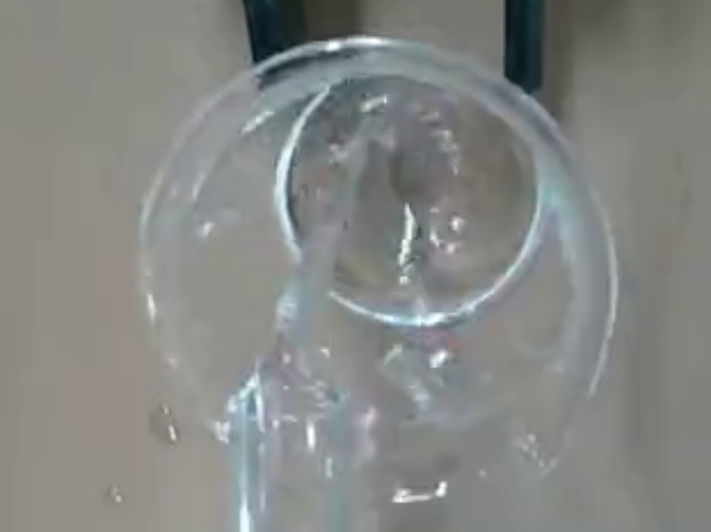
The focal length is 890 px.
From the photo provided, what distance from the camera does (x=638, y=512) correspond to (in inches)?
9.90

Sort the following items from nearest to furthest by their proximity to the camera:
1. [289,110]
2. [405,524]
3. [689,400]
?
[289,110] < [689,400] < [405,524]

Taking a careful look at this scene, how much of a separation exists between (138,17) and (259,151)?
1.91 inches

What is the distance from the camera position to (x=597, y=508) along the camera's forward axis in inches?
9.95

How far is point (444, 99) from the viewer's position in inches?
8.62

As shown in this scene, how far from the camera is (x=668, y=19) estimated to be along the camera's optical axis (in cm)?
21.8

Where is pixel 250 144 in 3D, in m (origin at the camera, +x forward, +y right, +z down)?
(0.228, -0.027, -0.030)

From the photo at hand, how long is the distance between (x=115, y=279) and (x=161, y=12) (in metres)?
0.075

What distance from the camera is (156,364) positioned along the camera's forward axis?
0.258m

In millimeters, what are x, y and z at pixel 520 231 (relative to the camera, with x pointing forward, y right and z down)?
(225, 41, -8)

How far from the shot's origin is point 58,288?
10.12 inches

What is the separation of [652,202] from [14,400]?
19.3 cm

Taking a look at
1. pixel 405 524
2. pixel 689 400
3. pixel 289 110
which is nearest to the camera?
pixel 289 110

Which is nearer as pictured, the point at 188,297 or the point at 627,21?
the point at 627,21

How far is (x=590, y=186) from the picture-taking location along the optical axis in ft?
0.749

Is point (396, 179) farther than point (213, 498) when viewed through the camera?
No

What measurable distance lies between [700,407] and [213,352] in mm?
136

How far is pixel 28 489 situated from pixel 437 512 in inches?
5.08

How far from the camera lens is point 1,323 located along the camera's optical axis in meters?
0.262

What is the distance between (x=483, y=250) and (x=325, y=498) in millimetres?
111

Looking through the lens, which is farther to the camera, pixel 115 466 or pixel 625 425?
pixel 115 466

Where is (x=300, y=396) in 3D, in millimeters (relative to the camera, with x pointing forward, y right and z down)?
(136, -8, 20)

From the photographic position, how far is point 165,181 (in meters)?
0.241
